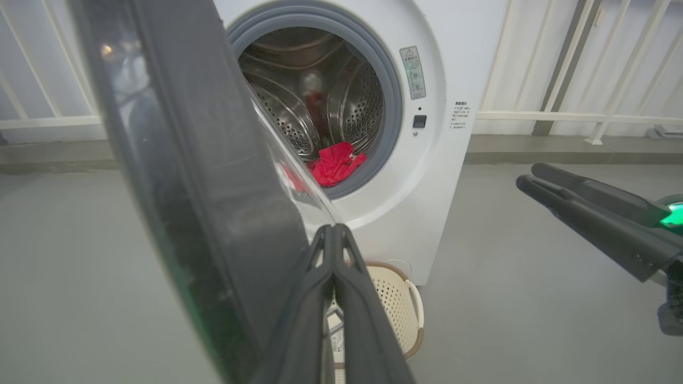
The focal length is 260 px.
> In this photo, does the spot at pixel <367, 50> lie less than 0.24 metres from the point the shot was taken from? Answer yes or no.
no
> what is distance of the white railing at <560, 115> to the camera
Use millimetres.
about 1433 millimetres
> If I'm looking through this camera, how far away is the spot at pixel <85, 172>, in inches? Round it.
about 51 inches
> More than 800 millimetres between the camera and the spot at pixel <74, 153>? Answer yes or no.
yes
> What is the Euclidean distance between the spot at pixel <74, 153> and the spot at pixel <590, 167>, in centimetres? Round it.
about 270 centimetres
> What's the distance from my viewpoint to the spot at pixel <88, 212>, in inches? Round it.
about 40 inches
